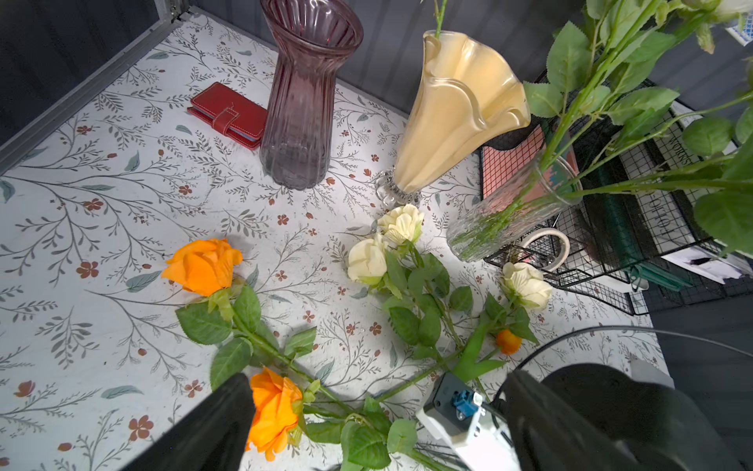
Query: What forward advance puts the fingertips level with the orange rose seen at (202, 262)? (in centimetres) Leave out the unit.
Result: 17.2
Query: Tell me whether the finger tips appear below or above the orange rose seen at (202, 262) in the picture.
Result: Below
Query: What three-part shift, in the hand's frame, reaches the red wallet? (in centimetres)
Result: 22.8 to the left / 6.8 up / 37.1 forward
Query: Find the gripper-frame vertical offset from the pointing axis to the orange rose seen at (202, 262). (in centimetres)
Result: 6.0 down
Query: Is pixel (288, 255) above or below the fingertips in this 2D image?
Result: Above
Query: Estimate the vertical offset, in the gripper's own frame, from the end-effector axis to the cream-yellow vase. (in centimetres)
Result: 7.7 up
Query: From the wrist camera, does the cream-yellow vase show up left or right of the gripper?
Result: right
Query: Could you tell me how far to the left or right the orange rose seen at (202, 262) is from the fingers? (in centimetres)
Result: 18.1 to the left
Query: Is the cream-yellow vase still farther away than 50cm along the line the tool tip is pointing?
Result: No
